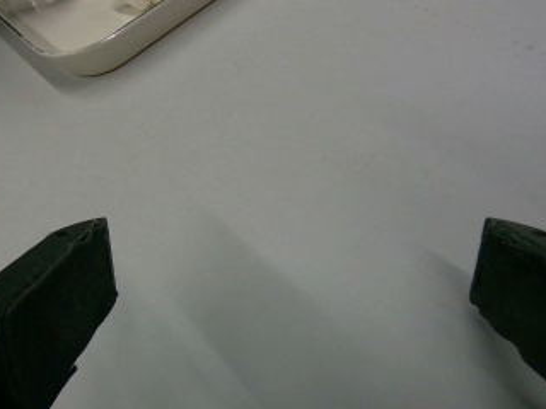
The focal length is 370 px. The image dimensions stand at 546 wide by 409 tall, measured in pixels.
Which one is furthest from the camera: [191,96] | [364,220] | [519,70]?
[191,96]

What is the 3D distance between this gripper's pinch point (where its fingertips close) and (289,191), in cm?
1.9

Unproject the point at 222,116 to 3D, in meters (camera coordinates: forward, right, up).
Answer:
(0.153, -0.021, 0.037)

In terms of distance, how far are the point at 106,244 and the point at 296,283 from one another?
0.054m

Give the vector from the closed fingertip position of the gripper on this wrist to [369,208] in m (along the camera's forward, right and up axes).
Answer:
(0.007, 0.027, 0.005)

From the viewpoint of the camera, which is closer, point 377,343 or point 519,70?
point 377,343

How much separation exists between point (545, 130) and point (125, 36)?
0.175 m

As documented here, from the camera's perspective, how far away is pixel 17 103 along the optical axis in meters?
0.184

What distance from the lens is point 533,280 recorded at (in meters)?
0.071

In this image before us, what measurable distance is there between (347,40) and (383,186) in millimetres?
80

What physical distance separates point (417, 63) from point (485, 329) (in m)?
0.104

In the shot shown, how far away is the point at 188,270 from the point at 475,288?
0.081 metres

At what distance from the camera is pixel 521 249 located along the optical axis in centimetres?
7.2

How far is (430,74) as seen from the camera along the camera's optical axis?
14.7 centimetres

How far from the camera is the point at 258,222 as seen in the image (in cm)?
12.4

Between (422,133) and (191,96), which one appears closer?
(422,133)

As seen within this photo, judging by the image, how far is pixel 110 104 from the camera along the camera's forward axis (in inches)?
6.70

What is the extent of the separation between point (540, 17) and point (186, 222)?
0.162 metres

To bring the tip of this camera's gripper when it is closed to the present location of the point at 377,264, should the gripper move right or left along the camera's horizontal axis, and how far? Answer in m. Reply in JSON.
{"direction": "right", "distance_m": 0.027}

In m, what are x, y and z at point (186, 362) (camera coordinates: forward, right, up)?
(0.103, -0.024, -0.044)

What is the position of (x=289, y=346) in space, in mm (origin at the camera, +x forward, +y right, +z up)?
(101, 4, -39)

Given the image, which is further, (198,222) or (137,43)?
(137,43)

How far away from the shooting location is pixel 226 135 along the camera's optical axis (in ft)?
0.483

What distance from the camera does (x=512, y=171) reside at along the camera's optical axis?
119 millimetres

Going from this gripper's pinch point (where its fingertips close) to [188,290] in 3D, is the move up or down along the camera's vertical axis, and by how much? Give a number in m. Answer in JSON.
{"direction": "down", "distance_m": 0.021}

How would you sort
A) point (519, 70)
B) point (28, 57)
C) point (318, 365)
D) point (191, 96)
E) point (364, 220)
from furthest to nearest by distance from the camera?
point (28, 57), point (191, 96), point (519, 70), point (364, 220), point (318, 365)

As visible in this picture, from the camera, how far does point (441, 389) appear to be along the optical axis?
91 millimetres
